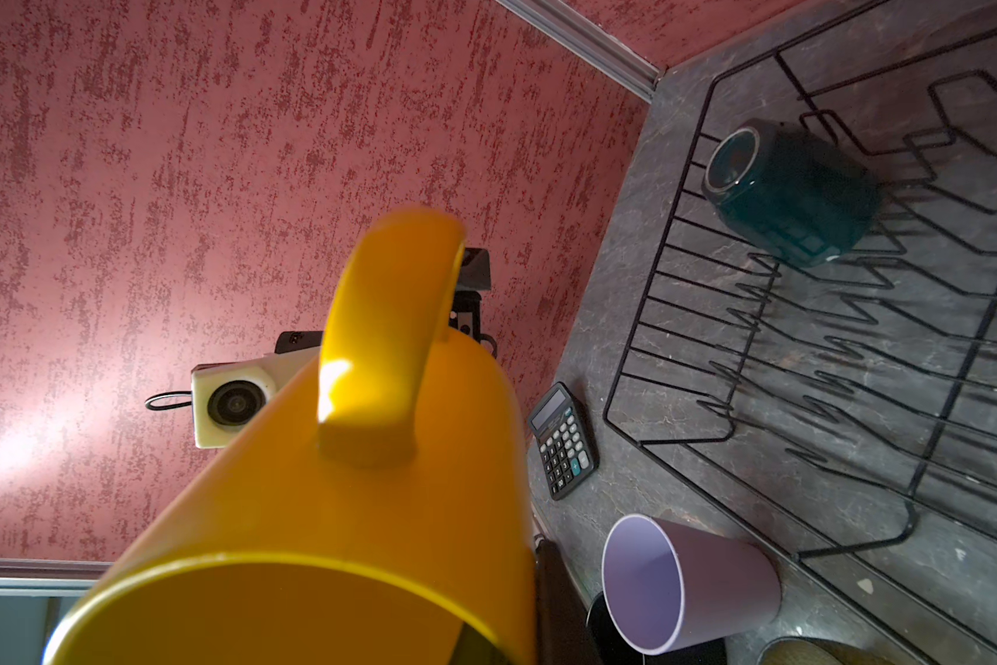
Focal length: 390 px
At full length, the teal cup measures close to 5.1 in.
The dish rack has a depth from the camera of 12.3 in.
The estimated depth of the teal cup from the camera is 11.3 in.
